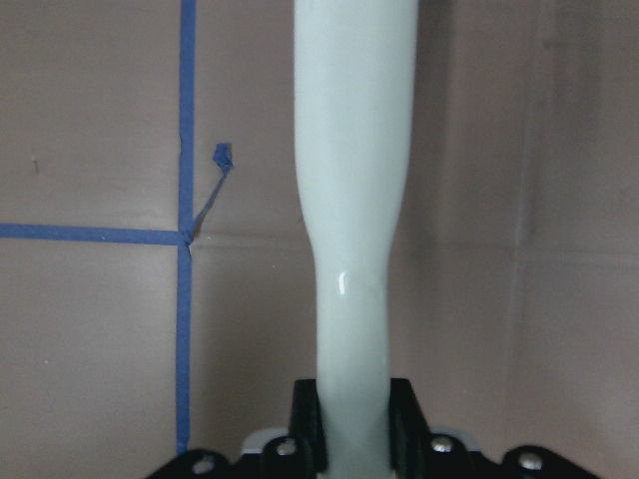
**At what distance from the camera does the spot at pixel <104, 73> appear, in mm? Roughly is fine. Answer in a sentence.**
The distance between the camera and the spot at pixel <104, 73> comes out to 311 millimeters.

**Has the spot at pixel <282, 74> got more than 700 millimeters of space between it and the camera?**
no

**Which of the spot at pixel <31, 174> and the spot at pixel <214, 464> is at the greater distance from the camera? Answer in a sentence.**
Between the spot at pixel <31, 174> and the spot at pixel <214, 464>, the greater distance from the camera belongs to the spot at pixel <31, 174>.

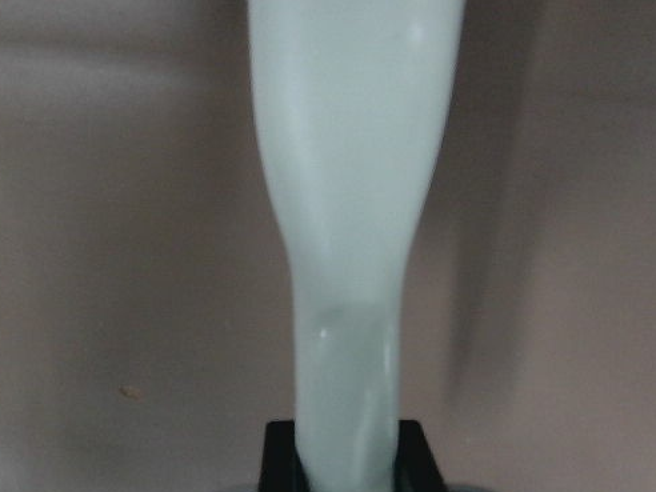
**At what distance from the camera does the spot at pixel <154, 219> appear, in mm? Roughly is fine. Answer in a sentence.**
The distance between the camera and the spot at pixel <154, 219> comes out to 192 millimeters.

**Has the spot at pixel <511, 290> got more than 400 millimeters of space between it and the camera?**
no

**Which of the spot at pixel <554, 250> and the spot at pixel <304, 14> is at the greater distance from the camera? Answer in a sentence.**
Between the spot at pixel <554, 250> and the spot at pixel <304, 14>, the greater distance from the camera belongs to the spot at pixel <554, 250>.

